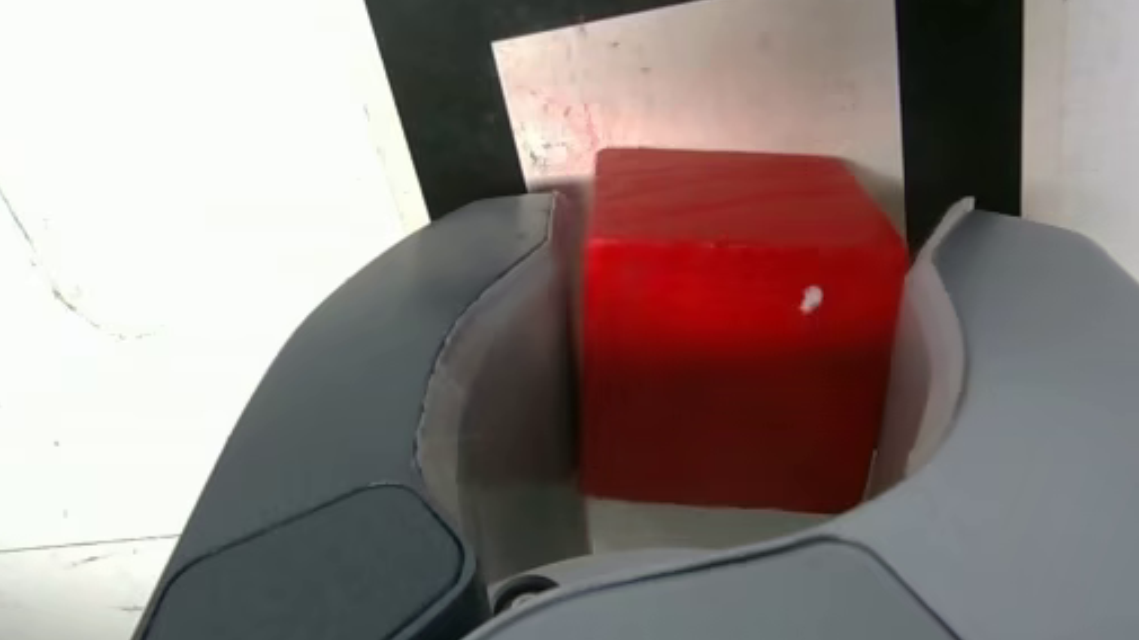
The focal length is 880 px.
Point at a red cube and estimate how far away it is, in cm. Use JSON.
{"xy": [734, 327], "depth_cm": 10.9}
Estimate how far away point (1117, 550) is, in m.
0.060
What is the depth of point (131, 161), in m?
0.155
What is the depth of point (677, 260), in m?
0.107
